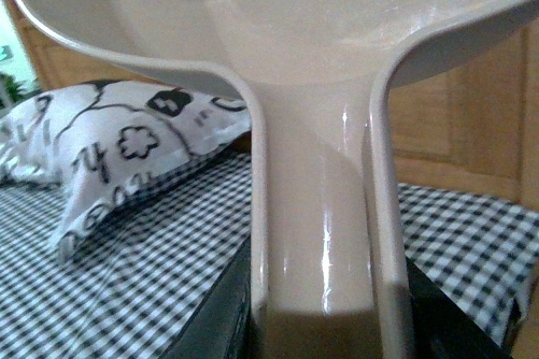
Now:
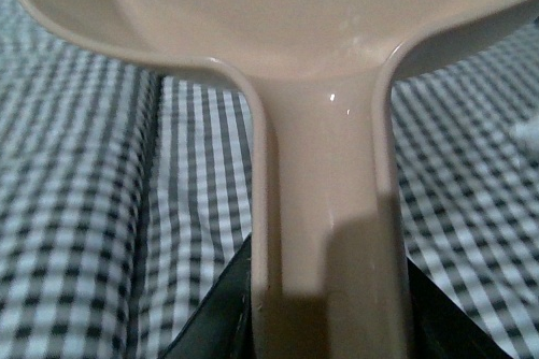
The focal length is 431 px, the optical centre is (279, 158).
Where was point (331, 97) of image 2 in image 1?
moved
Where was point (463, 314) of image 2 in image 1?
on the gripper
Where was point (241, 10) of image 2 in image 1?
hidden
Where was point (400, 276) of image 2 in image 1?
on the gripper
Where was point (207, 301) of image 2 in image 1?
on the gripper
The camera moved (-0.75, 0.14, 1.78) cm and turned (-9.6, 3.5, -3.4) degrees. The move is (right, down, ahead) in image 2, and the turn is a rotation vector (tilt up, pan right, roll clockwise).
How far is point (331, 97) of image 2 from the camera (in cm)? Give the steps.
Same point in image 1: it moved, so can't triangulate
Estimated depth: about 10.7 cm
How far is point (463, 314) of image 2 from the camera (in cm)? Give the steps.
Same point in image 1: it moves with the camera, so can't triangulate
Estimated depth: about 7.7 cm
